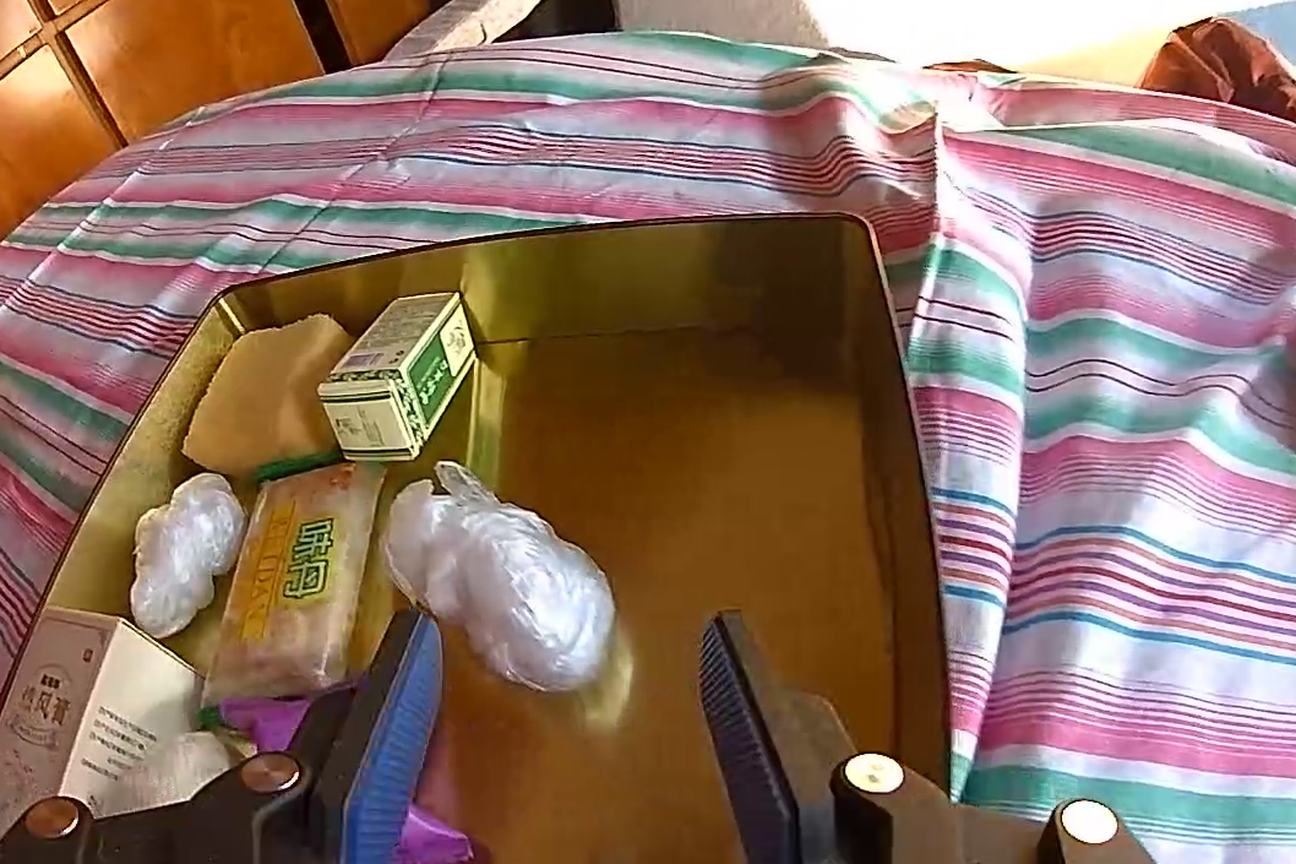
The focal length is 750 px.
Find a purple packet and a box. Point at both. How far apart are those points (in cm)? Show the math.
Purple packet: pixel (268, 720), depth ≈ 17.9 cm
Box: pixel (398, 376), depth ≈ 24.9 cm
Difference across the image ≈ 9.8 cm
Depth difference = 24.9 - 17.9 = 7.0 cm
Total distance = √(difference across the image² + depth difference²) = √(9.8² + 7.0²) = 12.0 cm
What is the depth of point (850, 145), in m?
0.317
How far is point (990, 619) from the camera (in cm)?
18.8
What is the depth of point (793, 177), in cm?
34.1
